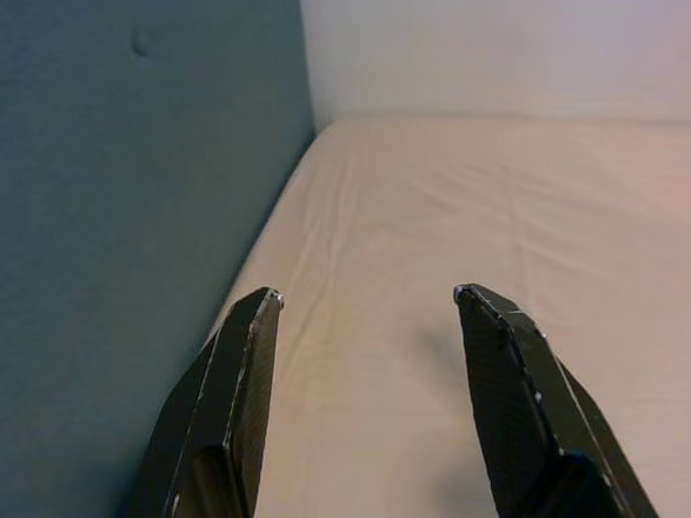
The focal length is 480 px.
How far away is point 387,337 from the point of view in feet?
1.890

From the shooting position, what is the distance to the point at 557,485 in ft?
0.224

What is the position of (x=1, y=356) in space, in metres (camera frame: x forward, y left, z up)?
(0.328, 0.237, -0.067)

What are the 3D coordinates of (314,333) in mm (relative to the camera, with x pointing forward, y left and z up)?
(595, 38, -92)

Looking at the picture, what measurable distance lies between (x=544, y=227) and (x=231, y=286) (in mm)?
447

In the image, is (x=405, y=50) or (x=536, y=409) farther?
(x=405, y=50)

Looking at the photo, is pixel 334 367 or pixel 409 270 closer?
pixel 334 367

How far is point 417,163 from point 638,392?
481 mm

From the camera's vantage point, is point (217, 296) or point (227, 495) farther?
point (217, 296)

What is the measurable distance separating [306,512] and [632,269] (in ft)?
1.564

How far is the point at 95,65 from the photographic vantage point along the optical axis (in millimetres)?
371

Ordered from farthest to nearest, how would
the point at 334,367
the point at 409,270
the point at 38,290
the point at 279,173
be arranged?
the point at 279,173 → the point at 409,270 → the point at 334,367 → the point at 38,290

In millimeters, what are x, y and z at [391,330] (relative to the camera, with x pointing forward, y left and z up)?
(582, -55, -85)

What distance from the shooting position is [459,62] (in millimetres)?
841

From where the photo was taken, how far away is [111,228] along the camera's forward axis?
1.349 ft

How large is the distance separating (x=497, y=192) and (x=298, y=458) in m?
0.495

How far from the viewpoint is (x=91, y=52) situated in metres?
0.364

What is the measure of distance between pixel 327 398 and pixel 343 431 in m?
0.042

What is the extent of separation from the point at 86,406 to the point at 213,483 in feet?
1.364

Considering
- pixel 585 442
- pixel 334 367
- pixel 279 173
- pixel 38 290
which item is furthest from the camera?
pixel 279 173

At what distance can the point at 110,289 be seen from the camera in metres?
0.421

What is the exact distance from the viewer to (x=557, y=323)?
21.97 inches

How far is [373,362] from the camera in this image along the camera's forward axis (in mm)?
554
